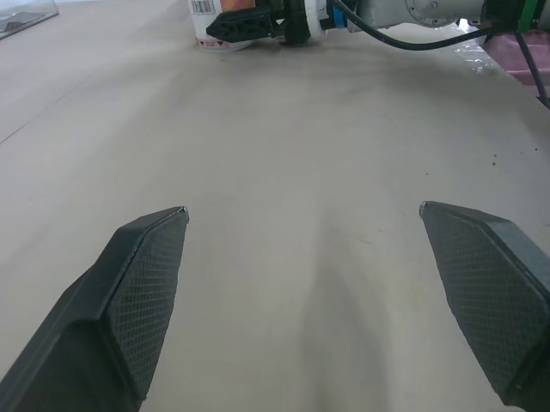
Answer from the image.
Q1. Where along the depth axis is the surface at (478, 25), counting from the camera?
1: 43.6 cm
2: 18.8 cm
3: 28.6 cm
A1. 3

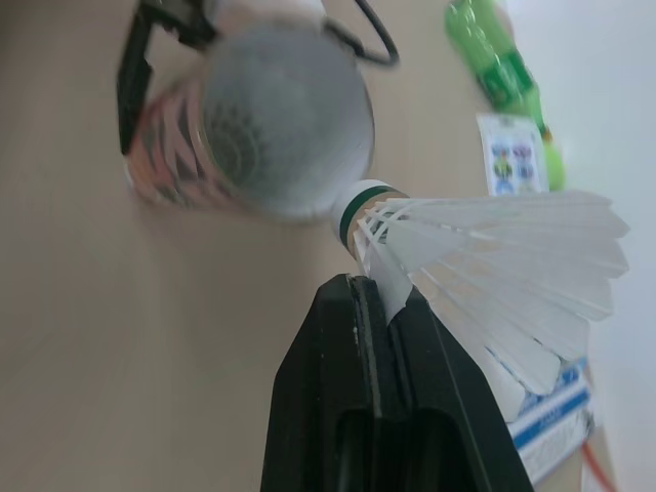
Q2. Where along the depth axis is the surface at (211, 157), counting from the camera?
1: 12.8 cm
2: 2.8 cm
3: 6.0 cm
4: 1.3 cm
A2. 1

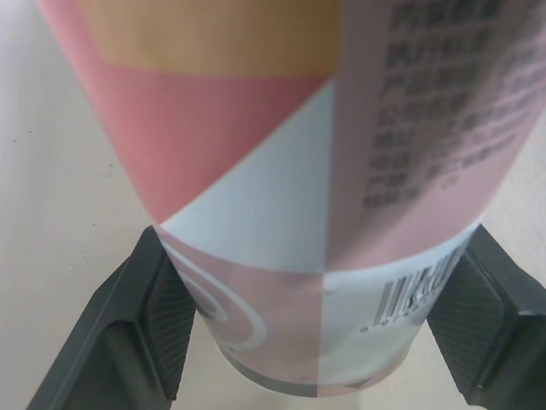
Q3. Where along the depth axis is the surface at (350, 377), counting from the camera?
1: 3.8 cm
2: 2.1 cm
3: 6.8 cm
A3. 3

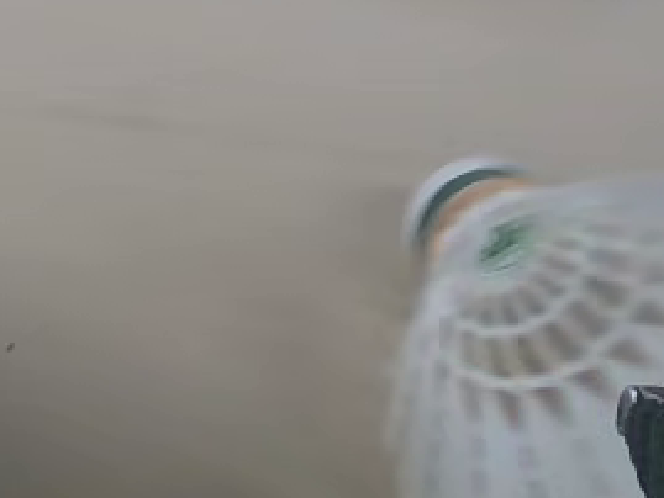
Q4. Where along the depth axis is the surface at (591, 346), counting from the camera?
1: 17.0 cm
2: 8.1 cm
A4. 1

